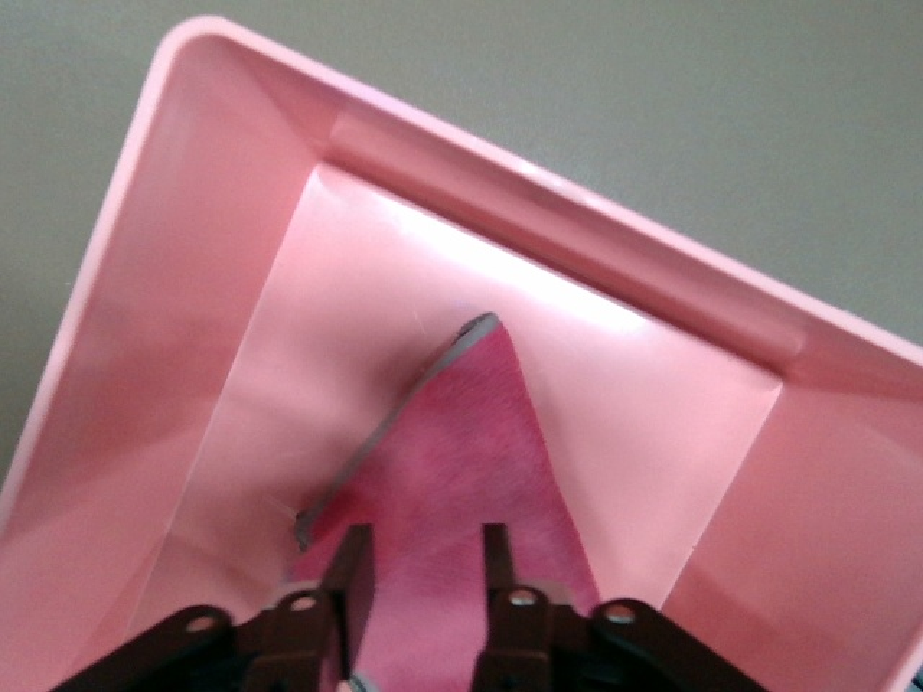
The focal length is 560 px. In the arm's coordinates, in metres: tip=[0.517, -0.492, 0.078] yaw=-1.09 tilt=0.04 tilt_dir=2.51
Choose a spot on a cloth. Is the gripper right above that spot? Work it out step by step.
Cloth: pixel (456, 462)
Going straight down, the gripper lands at: (442, 472)
Offset right in the picture ≈ 0.006 m
Offset up in the picture ≈ 0.005 m
Picture right, in the arm's axes = (cos(yaw), sin(yaw)) = (cos(-1.09), sin(-1.09)) = (0.462, -0.887)
Picture up, in the arm's axes = (-sin(yaw), cos(yaw)) = (0.887, 0.462)
Move = offset right × picture right + offset up × picture up = 0.006 × (0.462, -0.887) + 0.005 × (0.887, 0.462) = (0.007, -0.003) m
Target = tip + move = (0.517, -0.492) + (0.007, -0.003) = (0.524, -0.495) m
Length of the move = √(0.007² + (-0.003)²) = 0.008 m
Lined up (within 0.02 m)? 0.008 < 0.02, so yes
